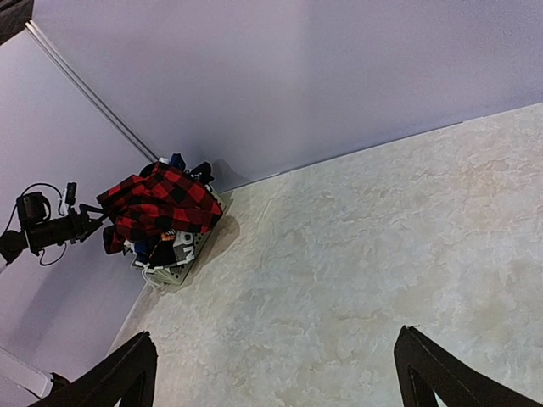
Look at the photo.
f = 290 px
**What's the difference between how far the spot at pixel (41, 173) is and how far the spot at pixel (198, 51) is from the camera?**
10.8 centimeters

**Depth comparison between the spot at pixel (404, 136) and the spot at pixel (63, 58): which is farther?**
The spot at pixel (63, 58)

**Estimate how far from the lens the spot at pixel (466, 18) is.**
31.6 centimeters

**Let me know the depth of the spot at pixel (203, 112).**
71.1 centimeters

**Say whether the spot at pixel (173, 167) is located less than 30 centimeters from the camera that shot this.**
No

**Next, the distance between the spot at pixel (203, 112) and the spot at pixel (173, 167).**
16.2 centimeters

